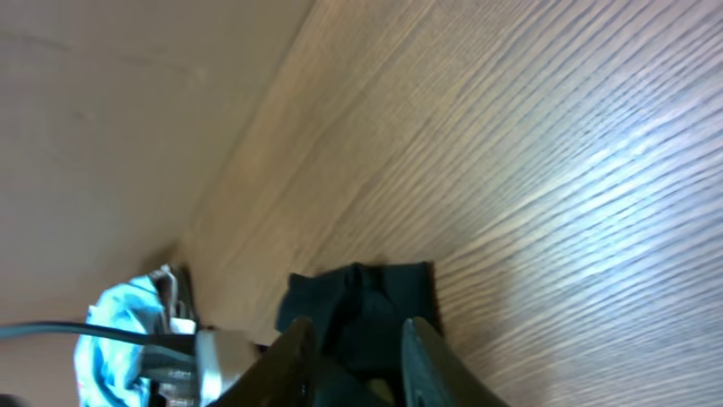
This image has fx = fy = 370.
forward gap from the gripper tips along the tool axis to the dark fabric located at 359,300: 241mm.
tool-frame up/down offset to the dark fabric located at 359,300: Down: 187mm.
